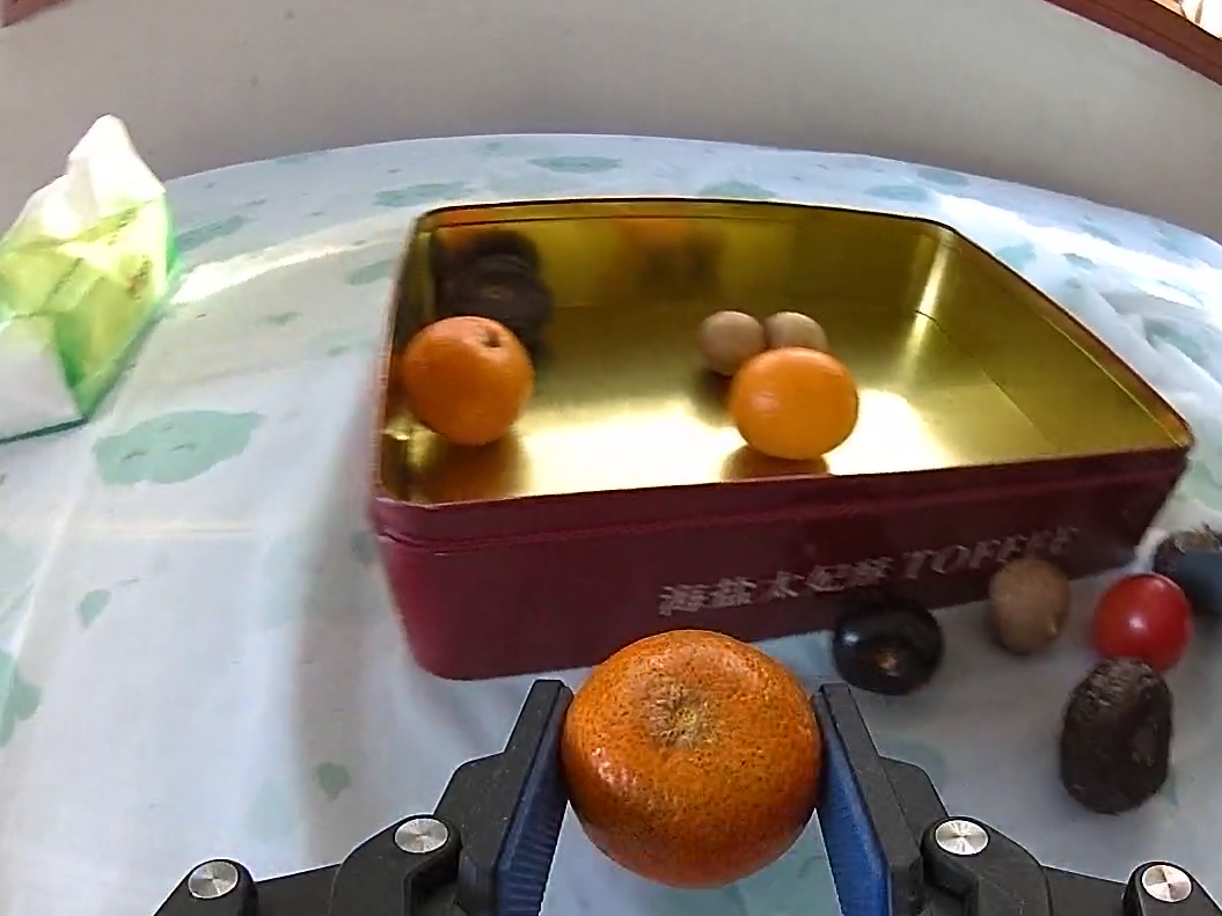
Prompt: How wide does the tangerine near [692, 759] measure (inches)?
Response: approx. 1.5in

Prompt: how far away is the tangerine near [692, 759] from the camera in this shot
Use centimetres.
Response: approx. 9.4cm

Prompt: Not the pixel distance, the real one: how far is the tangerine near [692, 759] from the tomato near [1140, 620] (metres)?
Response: approx. 0.138m

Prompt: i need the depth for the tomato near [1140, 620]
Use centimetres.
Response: approx. 16.2cm

